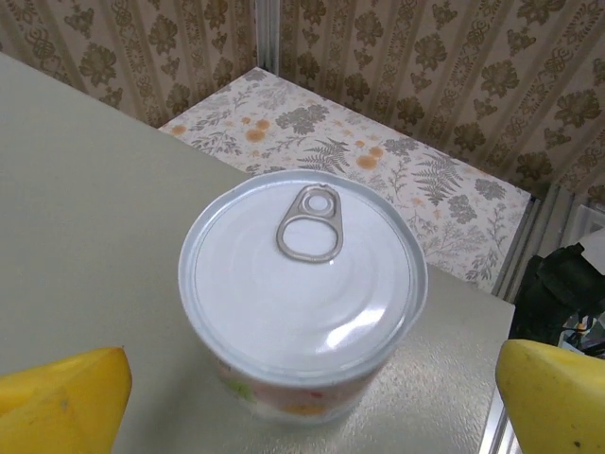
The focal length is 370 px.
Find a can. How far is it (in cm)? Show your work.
Location: (303, 269)
Edges: (197, 220), (389, 355)
Apparent size = √((389 - 197)² + (355 - 220)²) = 235 px
True size ≈ 6.8 cm
Distance from the camera = focal length · true size / apparent size = 370 · 6.8 / 235 = 10.7 cm
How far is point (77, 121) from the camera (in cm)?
23.6
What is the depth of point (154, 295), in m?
0.168
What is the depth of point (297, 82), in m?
0.978
